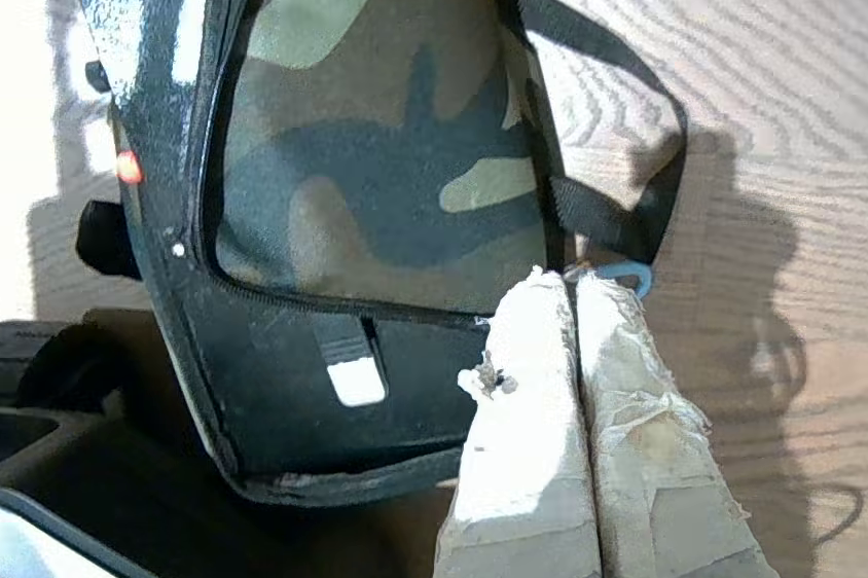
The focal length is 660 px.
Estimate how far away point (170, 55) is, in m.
0.303
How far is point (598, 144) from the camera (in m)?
0.460
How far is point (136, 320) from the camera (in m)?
0.513
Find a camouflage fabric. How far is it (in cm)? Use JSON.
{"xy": [380, 182], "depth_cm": 29.3}
